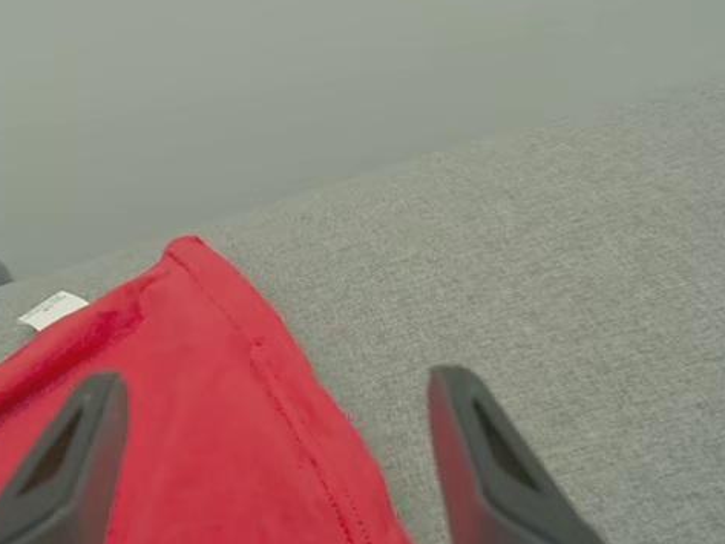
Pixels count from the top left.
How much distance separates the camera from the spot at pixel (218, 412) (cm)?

25.4 centimetres

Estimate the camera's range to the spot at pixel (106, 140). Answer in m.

0.641 metres

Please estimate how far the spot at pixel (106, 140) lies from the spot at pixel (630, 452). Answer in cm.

53.2 centimetres

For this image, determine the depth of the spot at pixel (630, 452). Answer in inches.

9.2 inches

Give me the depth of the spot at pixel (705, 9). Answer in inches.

28.1 inches

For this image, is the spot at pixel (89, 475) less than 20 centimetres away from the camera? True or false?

true

